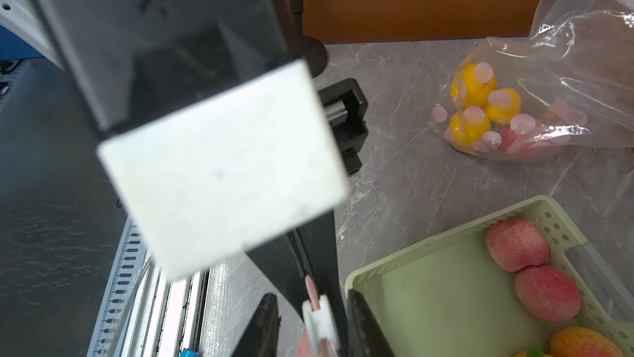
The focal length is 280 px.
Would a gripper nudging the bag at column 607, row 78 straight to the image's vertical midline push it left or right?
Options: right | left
left
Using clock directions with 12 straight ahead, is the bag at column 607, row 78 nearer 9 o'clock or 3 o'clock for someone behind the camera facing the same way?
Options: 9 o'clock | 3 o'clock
3 o'clock
